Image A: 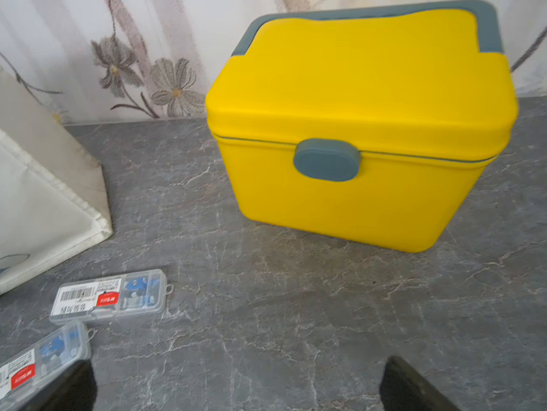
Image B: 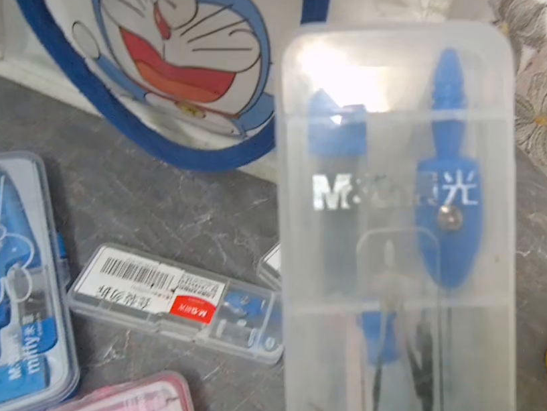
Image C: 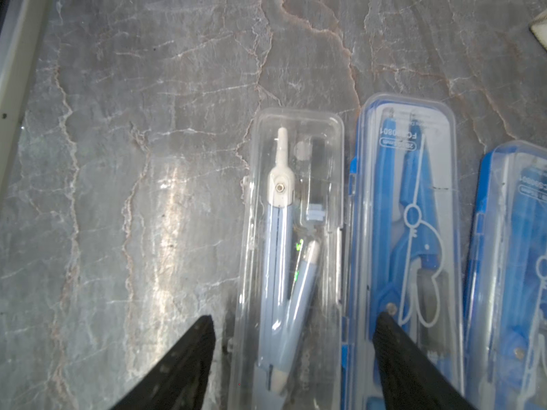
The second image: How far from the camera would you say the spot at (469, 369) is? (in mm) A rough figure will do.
73 millimetres

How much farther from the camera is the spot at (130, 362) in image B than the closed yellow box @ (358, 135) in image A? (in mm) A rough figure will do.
97 millimetres

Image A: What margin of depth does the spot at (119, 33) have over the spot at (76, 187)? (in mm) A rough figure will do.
108 millimetres

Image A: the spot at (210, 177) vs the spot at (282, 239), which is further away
the spot at (210, 177)

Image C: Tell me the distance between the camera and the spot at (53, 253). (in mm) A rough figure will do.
116 millimetres

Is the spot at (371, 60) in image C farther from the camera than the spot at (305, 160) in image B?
yes

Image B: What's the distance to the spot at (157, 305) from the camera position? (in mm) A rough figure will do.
303 millimetres

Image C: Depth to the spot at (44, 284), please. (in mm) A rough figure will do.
114 millimetres

